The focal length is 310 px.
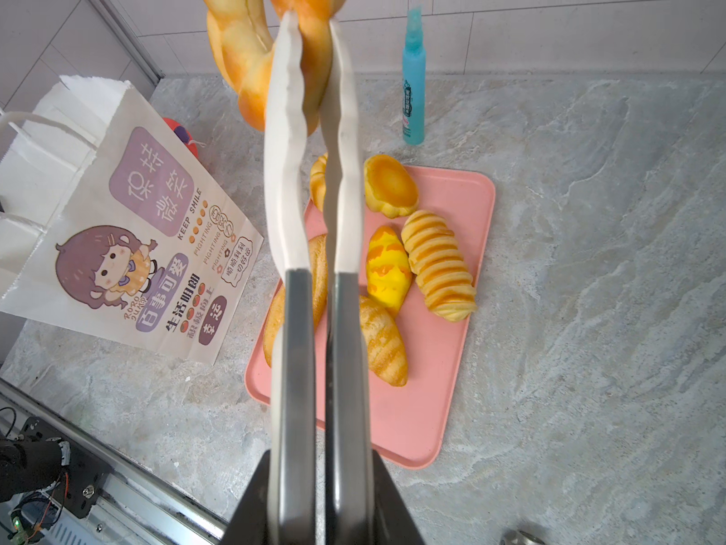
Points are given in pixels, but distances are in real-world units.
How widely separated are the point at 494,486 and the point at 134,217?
457 mm

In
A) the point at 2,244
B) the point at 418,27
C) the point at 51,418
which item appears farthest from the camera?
the point at 51,418

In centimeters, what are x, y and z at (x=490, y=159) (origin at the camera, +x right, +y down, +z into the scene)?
(18.3, -15.3, 49.7)

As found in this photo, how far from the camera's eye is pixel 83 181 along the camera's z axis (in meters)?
0.228

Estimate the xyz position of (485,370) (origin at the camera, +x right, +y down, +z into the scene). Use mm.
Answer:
(145, 113, 388)

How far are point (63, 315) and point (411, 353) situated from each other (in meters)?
0.370

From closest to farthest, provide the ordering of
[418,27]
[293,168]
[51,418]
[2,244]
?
[293,168] < [2,244] < [418,27] < [51,418]

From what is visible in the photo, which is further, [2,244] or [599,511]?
[599,511]

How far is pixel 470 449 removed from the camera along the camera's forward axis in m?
0.358

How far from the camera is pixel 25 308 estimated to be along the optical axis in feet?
0.681

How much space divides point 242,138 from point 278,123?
1.944 ft

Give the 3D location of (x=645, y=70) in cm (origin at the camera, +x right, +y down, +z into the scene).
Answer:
(40.4, -27.3, 53.4)

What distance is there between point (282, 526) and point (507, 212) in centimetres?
47.2

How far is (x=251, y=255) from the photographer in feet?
1.548

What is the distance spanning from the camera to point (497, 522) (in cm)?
33.0

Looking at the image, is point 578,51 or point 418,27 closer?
point 418,27

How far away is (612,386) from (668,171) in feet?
0.884

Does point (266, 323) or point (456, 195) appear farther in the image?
point (456, 195)

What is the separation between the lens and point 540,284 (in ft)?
1.371

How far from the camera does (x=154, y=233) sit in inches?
11.55

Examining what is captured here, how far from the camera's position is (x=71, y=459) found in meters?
0.397

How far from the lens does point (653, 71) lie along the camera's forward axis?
532mm

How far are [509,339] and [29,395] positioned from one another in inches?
31.21
